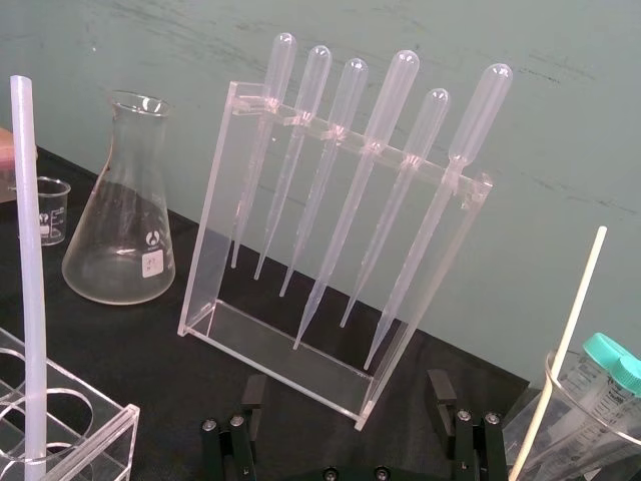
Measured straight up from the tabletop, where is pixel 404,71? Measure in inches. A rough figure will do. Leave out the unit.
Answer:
9
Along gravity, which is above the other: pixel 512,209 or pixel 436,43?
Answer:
pixel 436,43
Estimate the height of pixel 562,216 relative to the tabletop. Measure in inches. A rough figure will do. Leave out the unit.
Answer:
5
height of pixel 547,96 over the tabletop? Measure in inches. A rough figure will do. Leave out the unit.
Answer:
10
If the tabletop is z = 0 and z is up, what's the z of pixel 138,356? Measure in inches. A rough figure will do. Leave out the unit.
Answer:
0
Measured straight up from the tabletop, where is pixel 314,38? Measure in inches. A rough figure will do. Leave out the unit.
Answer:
9
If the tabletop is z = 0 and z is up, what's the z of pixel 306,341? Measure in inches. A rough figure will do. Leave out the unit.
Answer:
0
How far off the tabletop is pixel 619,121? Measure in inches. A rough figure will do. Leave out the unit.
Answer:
10
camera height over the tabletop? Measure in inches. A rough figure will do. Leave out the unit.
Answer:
9
